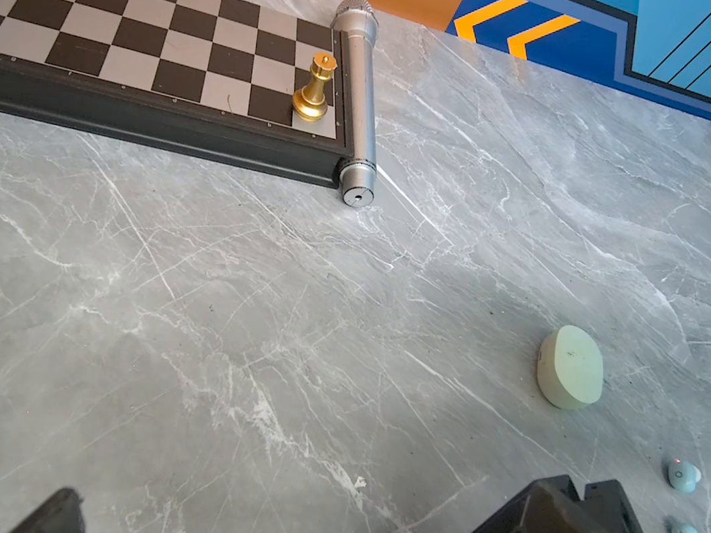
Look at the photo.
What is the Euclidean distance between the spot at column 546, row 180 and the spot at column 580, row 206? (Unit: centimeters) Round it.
Somewhere around 4 cm.
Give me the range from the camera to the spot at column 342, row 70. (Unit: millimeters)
The depth is 408 mm.
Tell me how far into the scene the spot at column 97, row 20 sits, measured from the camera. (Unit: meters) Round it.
The spot at column 97, row 20 sits about 0.32 m away.
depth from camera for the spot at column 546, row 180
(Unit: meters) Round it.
Roughly 0.51 m from the viewpoint.
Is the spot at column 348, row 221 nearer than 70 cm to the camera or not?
Yes.
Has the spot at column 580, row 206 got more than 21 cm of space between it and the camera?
Yes.
